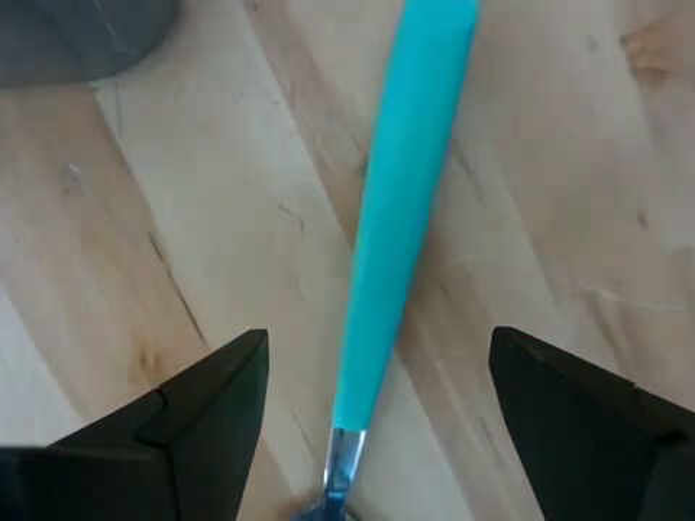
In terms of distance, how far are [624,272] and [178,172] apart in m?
0.123

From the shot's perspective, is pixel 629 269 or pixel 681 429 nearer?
pixel 681 429

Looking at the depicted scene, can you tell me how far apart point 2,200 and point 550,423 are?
13.3 centimetres

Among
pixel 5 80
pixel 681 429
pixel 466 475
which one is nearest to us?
pixel 681 429

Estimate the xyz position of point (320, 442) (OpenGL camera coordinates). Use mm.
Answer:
(-7, -49, -127)

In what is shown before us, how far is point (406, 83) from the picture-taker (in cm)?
10.8

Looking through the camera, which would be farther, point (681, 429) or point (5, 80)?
point (5, 80)

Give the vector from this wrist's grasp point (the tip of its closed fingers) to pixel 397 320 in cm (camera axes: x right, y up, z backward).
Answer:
(0.4, 0.5, -0.8)

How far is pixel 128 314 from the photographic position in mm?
119

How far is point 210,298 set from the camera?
4.75 inches

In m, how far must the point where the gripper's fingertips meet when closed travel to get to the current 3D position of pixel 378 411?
0.028

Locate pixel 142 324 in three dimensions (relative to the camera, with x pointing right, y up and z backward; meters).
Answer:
(-0.053, -0.017, -0.120)

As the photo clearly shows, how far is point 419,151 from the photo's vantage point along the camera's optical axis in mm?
109

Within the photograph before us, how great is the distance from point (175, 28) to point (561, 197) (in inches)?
4.25

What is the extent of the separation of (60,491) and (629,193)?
0.140m

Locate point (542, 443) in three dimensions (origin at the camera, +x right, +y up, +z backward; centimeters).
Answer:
(3.5, -3.3, -8.5)

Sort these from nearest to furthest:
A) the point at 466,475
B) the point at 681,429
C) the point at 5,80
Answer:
the point at 681,429 → the point at 5,80 → the point at 466,475

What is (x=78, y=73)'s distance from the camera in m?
0.113

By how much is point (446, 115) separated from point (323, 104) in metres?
0.031

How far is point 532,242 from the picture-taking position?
5.01 inches

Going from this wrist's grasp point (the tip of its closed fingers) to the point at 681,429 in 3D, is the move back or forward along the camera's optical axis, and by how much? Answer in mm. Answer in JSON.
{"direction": "back", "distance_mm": 48}

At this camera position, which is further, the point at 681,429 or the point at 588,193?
the point at 588,193

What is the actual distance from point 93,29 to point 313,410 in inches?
4.33

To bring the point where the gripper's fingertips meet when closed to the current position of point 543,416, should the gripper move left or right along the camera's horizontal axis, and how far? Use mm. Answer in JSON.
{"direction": "right", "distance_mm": 27}

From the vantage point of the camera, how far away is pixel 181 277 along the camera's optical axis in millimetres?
120

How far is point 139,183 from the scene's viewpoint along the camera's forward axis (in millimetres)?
117

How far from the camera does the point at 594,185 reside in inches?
5.01
